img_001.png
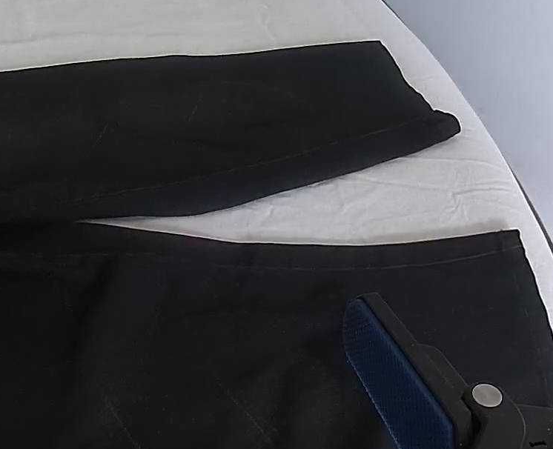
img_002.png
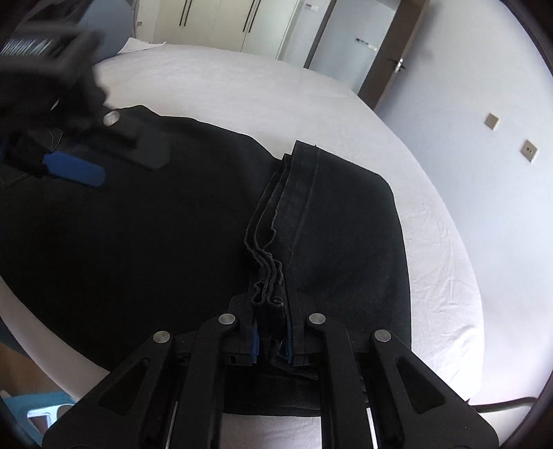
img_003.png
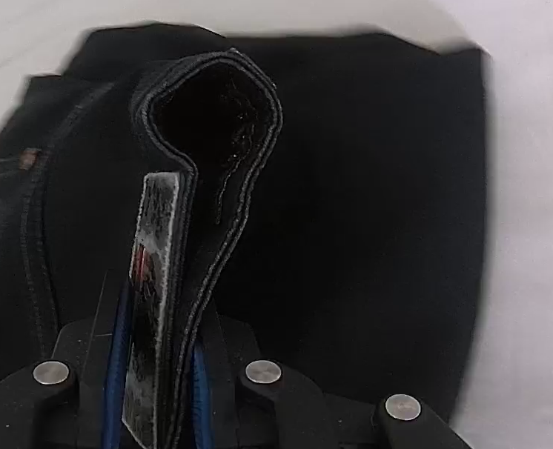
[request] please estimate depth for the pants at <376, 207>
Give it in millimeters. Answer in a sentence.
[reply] The z-distance from the camera to the pants at <376, 207> is 162 mm.
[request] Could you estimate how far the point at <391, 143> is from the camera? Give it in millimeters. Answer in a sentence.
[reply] The camera's distance to the point at <391, 143> comes out to 166 mm.
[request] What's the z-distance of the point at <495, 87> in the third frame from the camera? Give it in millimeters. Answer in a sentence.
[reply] The camera is separated from the point at <495, 87> in the third frame by 167 mm.
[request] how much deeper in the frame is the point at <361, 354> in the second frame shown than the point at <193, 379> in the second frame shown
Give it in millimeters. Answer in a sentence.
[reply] The camera's distance to the point at <361, 354> in the second frame shown is greater than its distance to the point at <193, 379> in the second frame shown by 20 mm.
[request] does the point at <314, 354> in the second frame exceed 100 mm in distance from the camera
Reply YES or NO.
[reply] NO
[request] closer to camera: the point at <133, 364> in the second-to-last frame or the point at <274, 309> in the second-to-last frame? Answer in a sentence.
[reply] Comparing the point at <133, 364> in the second-to-last frame and the point at <274, 309> in the second-to-last frame, the smaller distance from the camera belongs to the point at <133, 364> in the second-to-last frame.
